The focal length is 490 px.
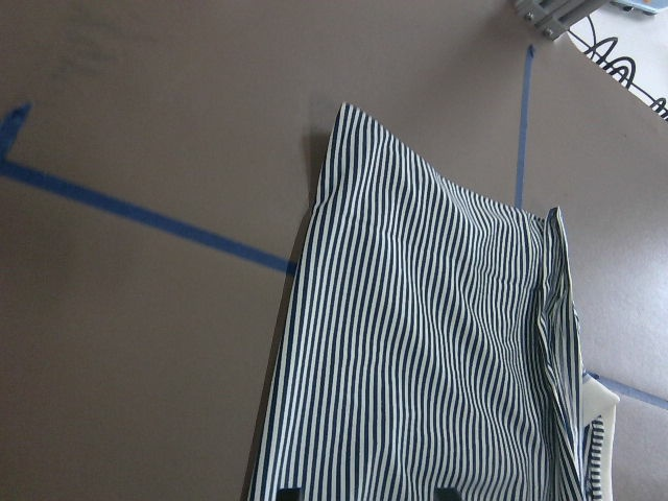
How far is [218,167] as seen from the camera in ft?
1.059

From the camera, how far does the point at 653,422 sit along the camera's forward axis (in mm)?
511

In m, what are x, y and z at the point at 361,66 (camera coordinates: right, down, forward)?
(0.023, -0.157, 0.408)

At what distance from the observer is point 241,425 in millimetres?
294

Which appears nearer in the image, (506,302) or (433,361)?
(433,361)

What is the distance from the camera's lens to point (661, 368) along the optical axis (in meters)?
0.540

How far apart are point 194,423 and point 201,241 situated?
0.109 m

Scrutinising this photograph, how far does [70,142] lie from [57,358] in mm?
122

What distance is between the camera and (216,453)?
283 millimetres

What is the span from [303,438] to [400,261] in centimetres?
14.7

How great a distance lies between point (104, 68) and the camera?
0.978 ft

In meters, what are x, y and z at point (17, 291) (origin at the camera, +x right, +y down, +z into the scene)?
(-0.164, 0.020, 0.251)

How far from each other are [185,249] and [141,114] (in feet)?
0.295

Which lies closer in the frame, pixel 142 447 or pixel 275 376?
pixel 142 447

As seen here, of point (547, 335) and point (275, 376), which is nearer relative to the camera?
point (275, 376)

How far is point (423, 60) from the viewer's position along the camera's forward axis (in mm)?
449

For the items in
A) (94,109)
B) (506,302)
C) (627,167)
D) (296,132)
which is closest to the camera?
(94,109)

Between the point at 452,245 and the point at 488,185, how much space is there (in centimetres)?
9.4

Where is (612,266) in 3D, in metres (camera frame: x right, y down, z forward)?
(0.306, 0.015, 0.535)

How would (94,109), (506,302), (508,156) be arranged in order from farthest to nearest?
(508,156) → (506,302) → (94,109)

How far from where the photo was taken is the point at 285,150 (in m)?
0.353

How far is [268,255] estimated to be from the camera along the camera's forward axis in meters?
0.328

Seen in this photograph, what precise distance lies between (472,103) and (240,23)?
9.23 inches
